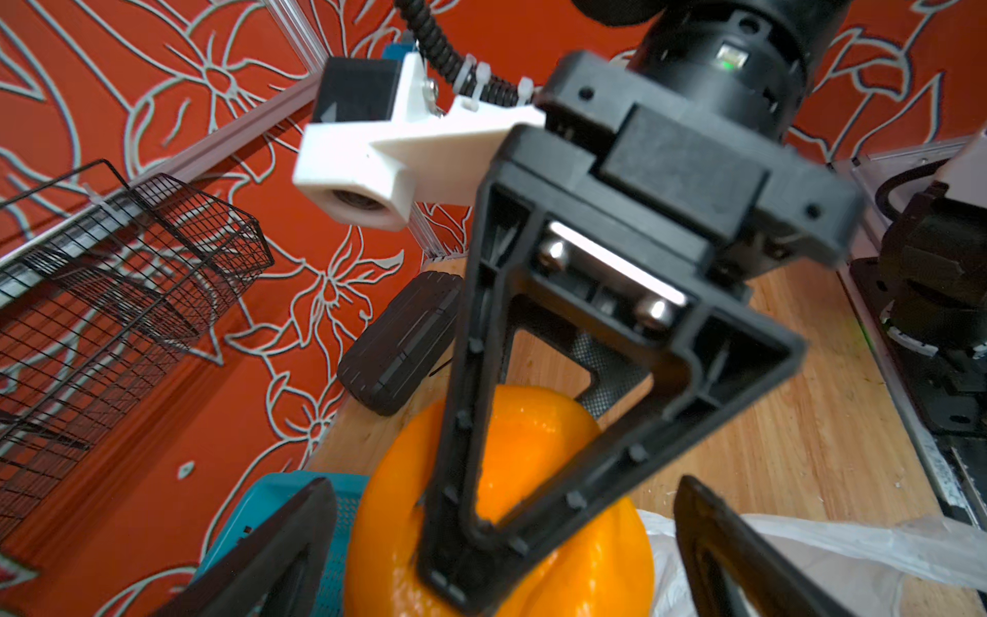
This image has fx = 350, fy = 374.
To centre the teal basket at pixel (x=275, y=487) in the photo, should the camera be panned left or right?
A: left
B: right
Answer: A
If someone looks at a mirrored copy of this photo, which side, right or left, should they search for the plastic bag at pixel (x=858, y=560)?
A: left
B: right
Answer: A
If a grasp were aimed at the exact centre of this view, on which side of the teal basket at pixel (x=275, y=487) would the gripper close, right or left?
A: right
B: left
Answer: A
